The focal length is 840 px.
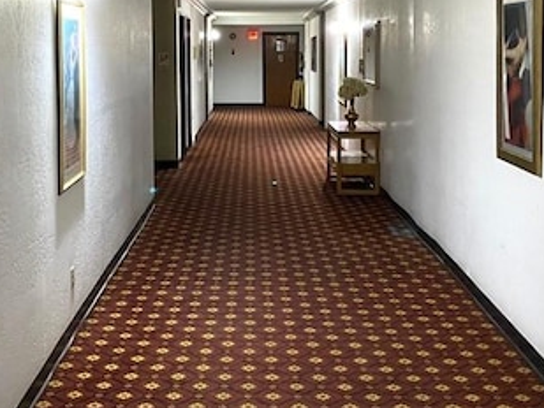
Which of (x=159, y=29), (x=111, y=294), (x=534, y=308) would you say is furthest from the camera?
(x=159, y=29)

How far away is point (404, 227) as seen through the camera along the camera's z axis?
25.0 ft

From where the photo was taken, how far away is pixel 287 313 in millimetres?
5194

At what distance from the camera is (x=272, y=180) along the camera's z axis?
10.1 meters

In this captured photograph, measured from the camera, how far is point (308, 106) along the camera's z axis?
19667 mm

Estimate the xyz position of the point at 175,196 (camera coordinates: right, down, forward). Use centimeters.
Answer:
(-106, -9, 912)

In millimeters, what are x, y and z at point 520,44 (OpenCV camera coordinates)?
(1301, -835, 4341)

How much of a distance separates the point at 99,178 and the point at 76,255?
0.84 meters

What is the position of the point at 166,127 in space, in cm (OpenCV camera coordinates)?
(-143, -103, 1119)

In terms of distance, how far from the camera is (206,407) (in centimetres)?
386

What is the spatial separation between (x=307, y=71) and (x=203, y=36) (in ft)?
13.4

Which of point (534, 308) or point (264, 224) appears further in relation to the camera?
point (264, 224)

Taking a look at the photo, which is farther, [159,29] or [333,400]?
[159,29]

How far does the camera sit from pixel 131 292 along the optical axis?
561 centimetres

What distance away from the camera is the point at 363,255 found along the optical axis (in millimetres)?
6620

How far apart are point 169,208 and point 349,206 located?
1.83m

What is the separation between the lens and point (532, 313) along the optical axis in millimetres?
4469

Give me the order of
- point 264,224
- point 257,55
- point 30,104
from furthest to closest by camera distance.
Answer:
point 257,55 > point 264,224 > point 30,104

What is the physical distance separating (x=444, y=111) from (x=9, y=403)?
153 inches

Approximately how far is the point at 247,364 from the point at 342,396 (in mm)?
589

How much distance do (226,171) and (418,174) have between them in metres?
3.96

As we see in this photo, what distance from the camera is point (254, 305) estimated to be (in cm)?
536

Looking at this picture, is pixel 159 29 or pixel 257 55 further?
pixel 257 55
